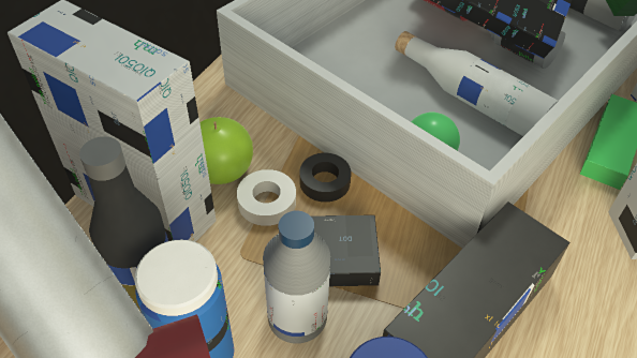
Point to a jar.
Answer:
[184,293]

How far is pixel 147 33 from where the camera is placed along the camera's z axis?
4.030 ft

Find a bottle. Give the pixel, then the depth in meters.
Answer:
[479, 84], 0.812 meters

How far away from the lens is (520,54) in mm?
906

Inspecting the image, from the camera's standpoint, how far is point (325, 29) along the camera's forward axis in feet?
3.148

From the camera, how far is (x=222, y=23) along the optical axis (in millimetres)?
797

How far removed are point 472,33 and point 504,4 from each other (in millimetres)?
130

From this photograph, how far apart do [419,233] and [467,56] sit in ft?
0.844

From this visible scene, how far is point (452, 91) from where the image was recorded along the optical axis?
33.27 inches

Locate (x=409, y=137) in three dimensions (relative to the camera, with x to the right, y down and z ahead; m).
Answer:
(0.095, -0.043, 0.670)

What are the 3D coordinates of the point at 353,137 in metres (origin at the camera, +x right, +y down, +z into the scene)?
(0.040, -0.048, 0.741)

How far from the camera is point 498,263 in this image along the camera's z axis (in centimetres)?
62.7

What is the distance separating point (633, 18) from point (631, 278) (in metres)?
0.469

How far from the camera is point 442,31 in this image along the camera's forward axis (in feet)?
3.158

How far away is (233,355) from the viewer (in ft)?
2.057

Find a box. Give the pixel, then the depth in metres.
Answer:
[123, 104], 0.541 metres
